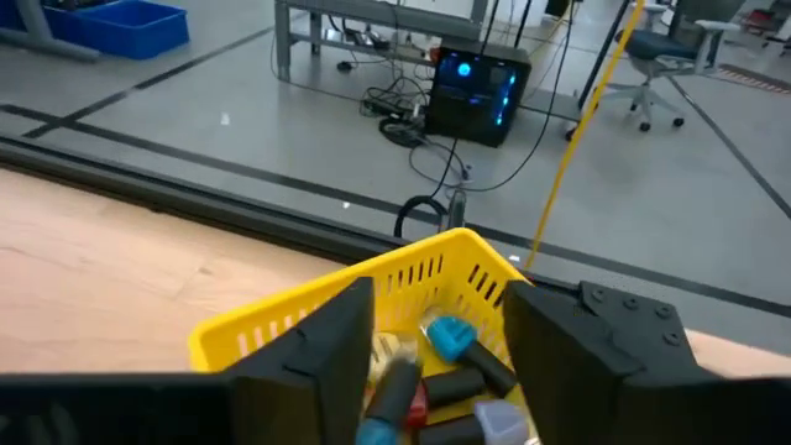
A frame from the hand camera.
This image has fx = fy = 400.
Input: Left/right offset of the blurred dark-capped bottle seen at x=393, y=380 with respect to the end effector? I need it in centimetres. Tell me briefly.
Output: My estimate is 1.2 cm left.
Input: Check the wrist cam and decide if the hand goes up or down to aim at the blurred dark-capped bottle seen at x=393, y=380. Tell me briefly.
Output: That's a move down.
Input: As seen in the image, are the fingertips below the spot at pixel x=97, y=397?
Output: No.
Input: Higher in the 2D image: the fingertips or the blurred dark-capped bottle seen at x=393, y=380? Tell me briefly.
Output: In the 2D image, the fingertips appear higher than the blurred dark-capped bottle seen at x=393, y=380.
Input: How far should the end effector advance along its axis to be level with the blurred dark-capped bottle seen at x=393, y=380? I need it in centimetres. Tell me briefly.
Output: 5.3 cm or so.
